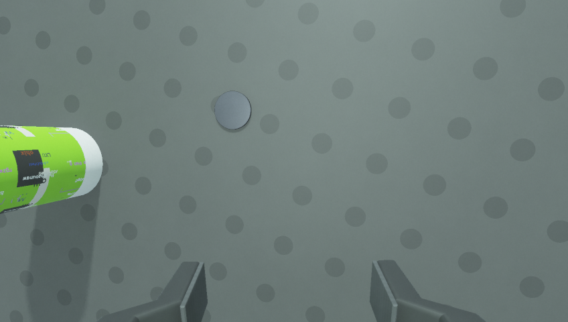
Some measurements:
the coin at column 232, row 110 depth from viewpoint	7.8 inches
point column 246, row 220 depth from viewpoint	8.0 inches
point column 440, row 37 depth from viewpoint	6.9 inches
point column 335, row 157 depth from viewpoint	7.5 inches
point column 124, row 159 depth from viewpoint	8.5 inches
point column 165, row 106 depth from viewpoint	8.2 inches
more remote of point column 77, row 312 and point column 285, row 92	point column 77, row 312
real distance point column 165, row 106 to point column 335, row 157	4.6 inches
